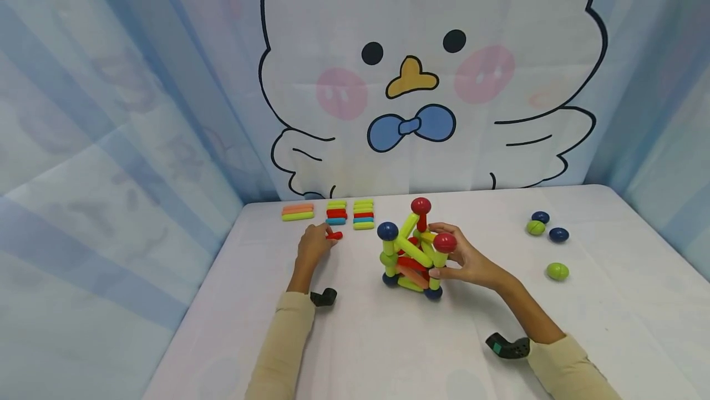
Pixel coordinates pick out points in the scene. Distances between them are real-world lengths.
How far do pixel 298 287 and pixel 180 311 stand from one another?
10.44 inches

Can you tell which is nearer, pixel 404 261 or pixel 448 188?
pixel 404 261

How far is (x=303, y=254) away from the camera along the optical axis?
0.546 meters

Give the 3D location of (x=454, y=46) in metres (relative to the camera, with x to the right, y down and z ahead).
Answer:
(0.192, -0.324, 0.507)

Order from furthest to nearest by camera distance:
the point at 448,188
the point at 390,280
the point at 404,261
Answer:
the point at 448,188 → the point at 390,280 → the point at 404,261

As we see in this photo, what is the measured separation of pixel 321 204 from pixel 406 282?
34.2 cm

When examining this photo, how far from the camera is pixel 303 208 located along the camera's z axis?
2.490 feet

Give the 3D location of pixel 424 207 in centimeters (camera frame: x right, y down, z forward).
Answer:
(12.5, 1.1, 46.8)

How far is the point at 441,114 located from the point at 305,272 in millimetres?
486

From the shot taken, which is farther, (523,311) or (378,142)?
(378,142)

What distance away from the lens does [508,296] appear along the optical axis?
1.366 ft

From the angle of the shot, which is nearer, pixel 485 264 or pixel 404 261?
pixel 485 264

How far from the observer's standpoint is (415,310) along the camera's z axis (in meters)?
0.511

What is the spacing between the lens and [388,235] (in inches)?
16.87

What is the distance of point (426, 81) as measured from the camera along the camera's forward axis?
0.576 metres

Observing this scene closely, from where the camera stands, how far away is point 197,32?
0.496 metres

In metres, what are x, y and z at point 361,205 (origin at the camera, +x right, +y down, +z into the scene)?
(0.025, 0.010, 0.735)

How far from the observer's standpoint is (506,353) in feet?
1.313

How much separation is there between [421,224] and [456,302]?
18.0cm

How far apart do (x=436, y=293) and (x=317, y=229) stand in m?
0.286

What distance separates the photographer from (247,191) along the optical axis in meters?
0.838

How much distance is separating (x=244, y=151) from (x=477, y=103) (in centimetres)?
58.7

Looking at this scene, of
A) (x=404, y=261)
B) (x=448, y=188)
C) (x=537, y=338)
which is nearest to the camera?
(x=537, y=338)
